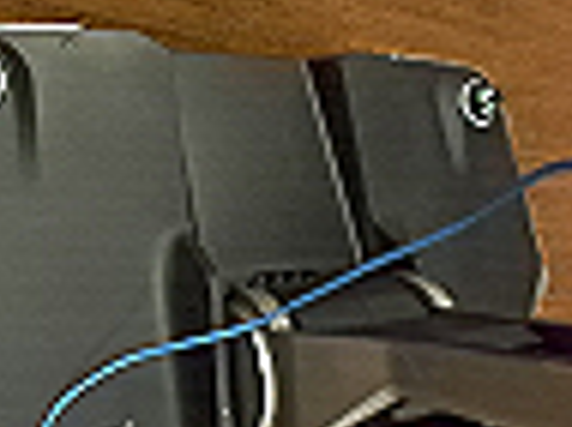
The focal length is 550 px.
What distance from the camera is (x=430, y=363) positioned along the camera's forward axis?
0.306m

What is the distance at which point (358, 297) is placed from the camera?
1.409 feet

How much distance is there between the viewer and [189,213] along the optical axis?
0.462m

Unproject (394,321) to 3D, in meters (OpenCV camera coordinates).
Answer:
(0.073, 0.075, 0.392)

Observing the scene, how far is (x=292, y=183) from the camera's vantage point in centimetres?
56.8

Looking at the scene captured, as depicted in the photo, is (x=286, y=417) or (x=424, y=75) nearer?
(x=286, y=417)

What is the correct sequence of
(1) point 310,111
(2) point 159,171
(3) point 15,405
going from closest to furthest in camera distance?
(3) point 15,405 < (2) point 159,171 < (1) point 310,111

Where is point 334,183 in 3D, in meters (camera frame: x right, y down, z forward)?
(0.049, -0.032, 0.593)

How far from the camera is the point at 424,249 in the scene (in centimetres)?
59.0

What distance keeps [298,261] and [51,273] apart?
23.8cm

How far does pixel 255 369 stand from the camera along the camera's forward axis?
15.06 inches

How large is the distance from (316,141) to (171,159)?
7.44 inches

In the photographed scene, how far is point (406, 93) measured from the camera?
0.630 m

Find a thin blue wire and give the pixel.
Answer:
(376, 261)

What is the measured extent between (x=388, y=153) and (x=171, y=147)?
24.1 cm

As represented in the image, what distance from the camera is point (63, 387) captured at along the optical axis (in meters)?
0.382

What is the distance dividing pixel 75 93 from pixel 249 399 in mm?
284

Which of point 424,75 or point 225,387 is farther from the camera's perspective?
point 424,75
